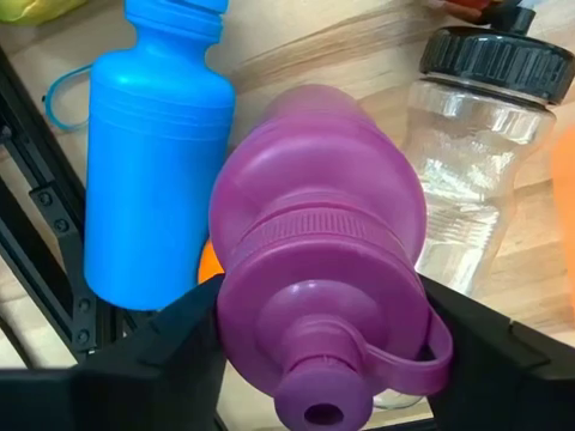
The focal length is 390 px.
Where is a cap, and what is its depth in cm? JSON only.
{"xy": [510, 61], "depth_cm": 16.1}
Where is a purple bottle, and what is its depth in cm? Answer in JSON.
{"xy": [330, 322], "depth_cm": 7.6}
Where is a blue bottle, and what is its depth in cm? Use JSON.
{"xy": [162, 108], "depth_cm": 18.1}
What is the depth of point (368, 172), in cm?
11.2
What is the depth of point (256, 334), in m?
0.08
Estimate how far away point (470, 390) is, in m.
0.07
